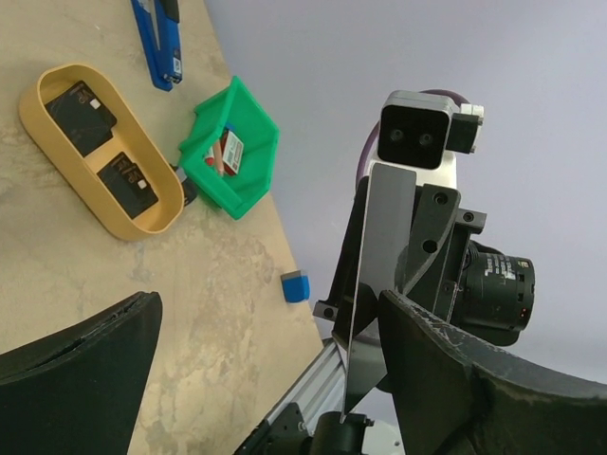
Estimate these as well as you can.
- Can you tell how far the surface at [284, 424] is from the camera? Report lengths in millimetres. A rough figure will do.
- ~578 mm
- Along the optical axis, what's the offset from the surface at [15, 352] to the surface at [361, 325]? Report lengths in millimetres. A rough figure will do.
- ~73 mm
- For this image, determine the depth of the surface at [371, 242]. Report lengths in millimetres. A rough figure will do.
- ~146 mm
